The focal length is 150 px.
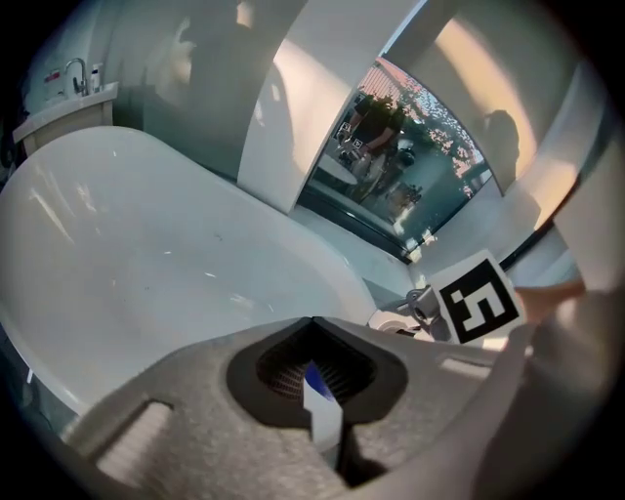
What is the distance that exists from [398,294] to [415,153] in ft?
2.204

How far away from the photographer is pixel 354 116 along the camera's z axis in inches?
18.43

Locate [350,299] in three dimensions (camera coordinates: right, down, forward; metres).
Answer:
(0.120, 0.166, 0.447)

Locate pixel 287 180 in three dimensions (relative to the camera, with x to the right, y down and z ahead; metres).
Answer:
(-0.073, -0.199, 0.408)

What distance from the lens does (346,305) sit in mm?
452

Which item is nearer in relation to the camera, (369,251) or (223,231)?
(223,231)

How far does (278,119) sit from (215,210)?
33.9 cm

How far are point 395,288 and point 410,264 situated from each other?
0.259 m

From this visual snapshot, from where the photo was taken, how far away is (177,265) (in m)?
0.518

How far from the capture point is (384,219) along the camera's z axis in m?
0.781

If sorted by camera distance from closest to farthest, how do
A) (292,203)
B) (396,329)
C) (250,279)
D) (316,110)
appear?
(396,329) < (316,110) < (292,203) < (250,279)

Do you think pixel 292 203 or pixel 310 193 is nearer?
pixel 292 203

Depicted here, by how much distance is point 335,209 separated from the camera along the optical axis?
29.61 inches

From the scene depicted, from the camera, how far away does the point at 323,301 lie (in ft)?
1.638

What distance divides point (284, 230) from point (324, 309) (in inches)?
11.80

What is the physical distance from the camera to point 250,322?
1.851ft

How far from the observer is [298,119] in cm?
29.1

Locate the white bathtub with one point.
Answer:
(145, 243)
